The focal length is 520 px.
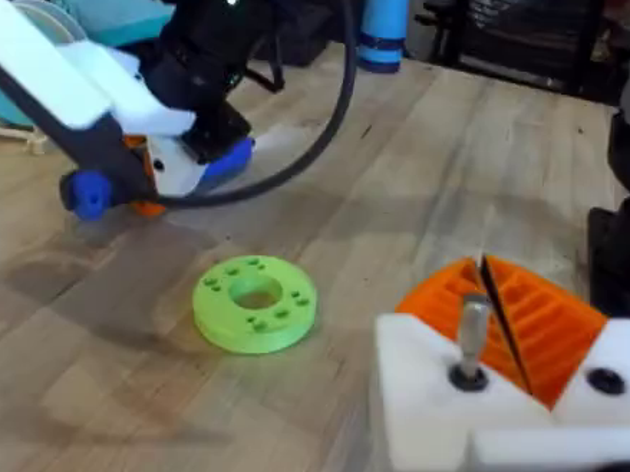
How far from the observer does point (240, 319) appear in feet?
1.185

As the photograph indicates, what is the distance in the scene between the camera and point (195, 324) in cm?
38.0

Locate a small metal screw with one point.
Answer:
(471, 332)

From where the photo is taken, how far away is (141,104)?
32.1 cm

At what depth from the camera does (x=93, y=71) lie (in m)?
0.304

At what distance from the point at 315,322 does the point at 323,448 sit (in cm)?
10.3

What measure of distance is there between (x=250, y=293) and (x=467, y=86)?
0.611 metres

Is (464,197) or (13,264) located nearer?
(13,264)

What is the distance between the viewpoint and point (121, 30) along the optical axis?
66.2 centimetres

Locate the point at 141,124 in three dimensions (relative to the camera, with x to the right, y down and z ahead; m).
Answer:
(-0.104, -0.067, 0.324)

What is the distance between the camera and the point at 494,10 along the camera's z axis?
1611 millimetres

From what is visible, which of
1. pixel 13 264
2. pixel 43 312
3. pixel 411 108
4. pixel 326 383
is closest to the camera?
pixel 326 383

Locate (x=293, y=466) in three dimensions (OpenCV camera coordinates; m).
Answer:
(-0.012, 0.131, 0.297)

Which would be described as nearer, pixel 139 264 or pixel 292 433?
pixel 292 433

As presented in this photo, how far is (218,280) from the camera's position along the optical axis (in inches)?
15.36

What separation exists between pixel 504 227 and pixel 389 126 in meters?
0.239

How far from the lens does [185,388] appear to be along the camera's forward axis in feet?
1.103

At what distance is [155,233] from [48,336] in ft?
0.424
